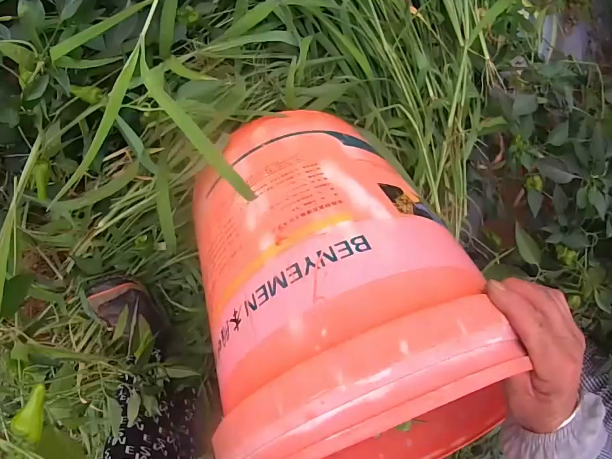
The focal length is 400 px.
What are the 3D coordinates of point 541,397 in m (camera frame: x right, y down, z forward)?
(0.173, 0.107, 0.229)

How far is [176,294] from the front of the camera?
25.17 inches

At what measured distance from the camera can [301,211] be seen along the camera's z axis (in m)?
0.33

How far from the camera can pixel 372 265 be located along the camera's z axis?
280 mm

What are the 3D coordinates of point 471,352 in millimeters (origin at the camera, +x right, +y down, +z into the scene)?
(105, 70, 224)

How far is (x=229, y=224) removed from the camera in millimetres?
375

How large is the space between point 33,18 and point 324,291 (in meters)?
0.29

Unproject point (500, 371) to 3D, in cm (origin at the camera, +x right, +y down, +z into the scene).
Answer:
(12.6, 8.1, 21.8)

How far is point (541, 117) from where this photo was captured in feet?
1.52

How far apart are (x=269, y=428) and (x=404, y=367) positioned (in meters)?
0.09

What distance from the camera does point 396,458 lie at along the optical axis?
439mm

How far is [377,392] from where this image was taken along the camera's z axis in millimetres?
212

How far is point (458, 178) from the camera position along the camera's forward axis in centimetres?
48.6

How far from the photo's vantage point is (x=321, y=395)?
0.711ft
